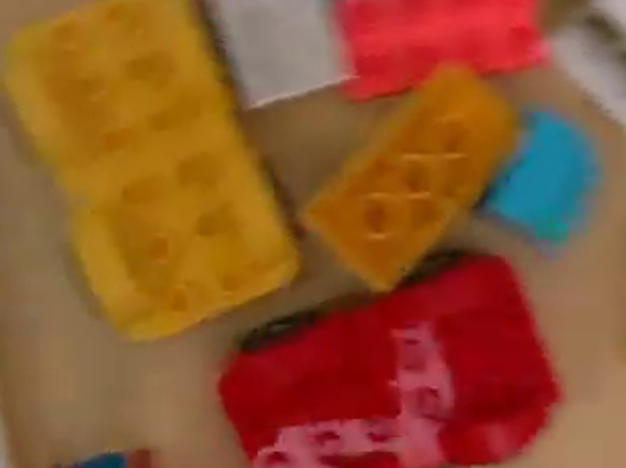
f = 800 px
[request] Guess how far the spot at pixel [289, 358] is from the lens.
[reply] Roughly 22.3 cm
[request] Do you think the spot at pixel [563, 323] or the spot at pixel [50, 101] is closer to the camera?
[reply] The spot at pixel [50, 101]
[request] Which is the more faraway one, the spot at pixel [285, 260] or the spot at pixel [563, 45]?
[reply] The spot at pixel [563, 45]
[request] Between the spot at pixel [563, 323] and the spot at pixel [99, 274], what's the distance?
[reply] Roughly 14.7 cm
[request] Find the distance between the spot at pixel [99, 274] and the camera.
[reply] Roughly 22.0 cm
